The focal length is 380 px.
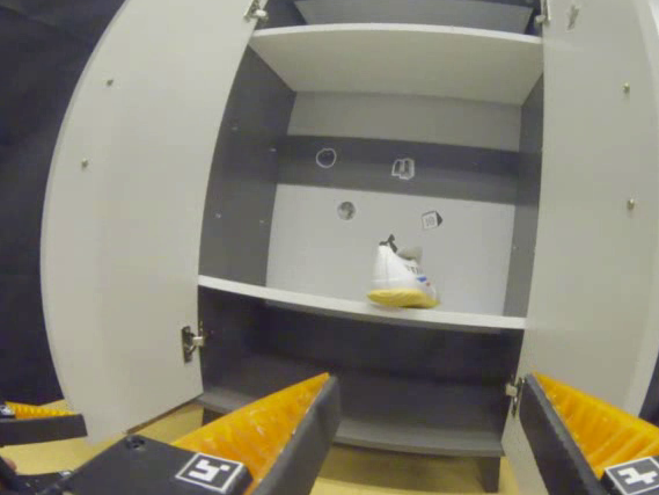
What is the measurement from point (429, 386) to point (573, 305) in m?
0.411

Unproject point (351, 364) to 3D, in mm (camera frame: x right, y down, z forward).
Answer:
(34, 266, 715)

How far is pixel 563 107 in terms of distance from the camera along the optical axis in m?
0.331

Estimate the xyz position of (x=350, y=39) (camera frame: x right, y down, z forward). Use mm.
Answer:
(12, -388, 532)

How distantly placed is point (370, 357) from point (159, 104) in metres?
0.613

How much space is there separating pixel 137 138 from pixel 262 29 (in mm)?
349

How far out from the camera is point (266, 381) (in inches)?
23.74

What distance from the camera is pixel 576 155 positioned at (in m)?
0.293

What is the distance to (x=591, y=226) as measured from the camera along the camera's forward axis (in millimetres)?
249

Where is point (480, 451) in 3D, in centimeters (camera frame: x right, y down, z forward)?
(17.3, 30.5, 38.5)

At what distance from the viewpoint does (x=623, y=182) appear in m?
0.196

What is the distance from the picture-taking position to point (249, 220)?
69.8 cm

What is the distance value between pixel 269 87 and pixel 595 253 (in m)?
0.663

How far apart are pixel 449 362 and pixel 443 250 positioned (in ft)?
0.817

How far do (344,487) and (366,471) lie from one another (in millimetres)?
59

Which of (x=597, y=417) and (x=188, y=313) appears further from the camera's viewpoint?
(x=188, y=313)

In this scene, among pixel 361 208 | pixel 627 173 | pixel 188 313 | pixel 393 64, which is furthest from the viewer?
pixel 361 208

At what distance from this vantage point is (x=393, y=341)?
0.694m

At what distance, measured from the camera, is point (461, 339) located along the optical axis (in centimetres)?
65.4

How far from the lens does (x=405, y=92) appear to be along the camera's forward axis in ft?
2.357

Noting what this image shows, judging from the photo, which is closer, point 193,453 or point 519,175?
point 193,453

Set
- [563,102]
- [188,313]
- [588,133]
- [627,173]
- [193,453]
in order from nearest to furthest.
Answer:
[193,453] < [627,173] < [588,133] < [563,102] < [188,313]

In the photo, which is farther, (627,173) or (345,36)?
(345,36)
